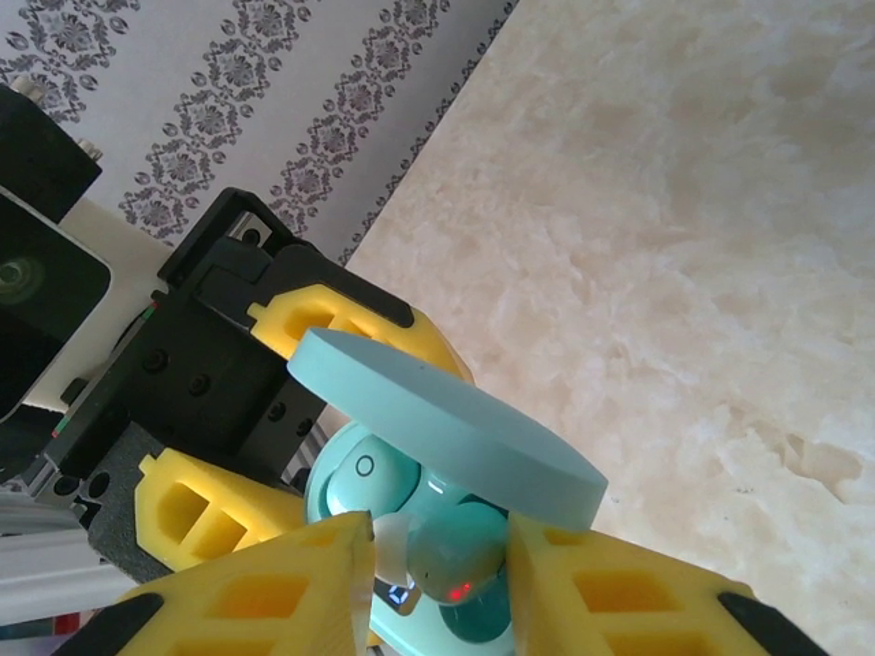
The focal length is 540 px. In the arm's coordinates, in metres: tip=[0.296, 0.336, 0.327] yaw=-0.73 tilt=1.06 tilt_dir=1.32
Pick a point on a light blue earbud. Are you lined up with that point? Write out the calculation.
Light blue earbud: at (457, 550)
Where the gripper would land if lowered straight down: (450, 537)
Offset right in the picture ~ 0.002 m
Offset up in the picture ~ -0.002 m
Picture right, in the arm's axes = (cos(yaw), sin(yaw)) = (cos(-0.73), sin(-0.73)) = (0.745, -0.667)
Picture up, in the arm's axes = (-sin(yaw), cos(yaw)) = (0.667, 0.745)
Move = offset right * picture right + offset up * picture up = 0.002 * (0.745, -0.667) + (-0.002) * (0.667, 0.745) = (0.000, -0.003) m
Goal = tip + move = (0.296, 0.336) + (0.000, -0.003) = (0.296, 0.333) m
Distance to move = sqrt(0.000**2 + (-0.003)**2) = 0.003 m
Lined up (within 0.02 m)? 0.003 < 0.02, so yes
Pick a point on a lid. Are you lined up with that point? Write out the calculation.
Lid: at (466, 436)
Where the gripper would land if lowered straight down: (450, 537)
Offset right in the picture ~ 0.015 m
Offset up in the picture ~ 0.013 m
Picture right, in the arm's axes = (cos(yaw), sin(yaw)) = (cos(-0.73), sin(-0.73)) = (0.745, -0.667)
Picture up, in the arm's axes = (-sin(yaw), cos(yaw)) = (0.667, 0.745)
Move = offset right * picture right + offset up * picture up = 0.015 * (0.745, -0.667) + 0.013 * (0.667, 0.745) = (0.020, 0.000) m
Goal = tip + move = (0.296, 0.336) + (0.020, 0.000) = (0.316, 0.336) m
Distance to move = sqrt(0.020**2 + 0.000**2) = 0.02000 m
Lined up (within 0.02 m)? 0.02000 >= 0.02, so no
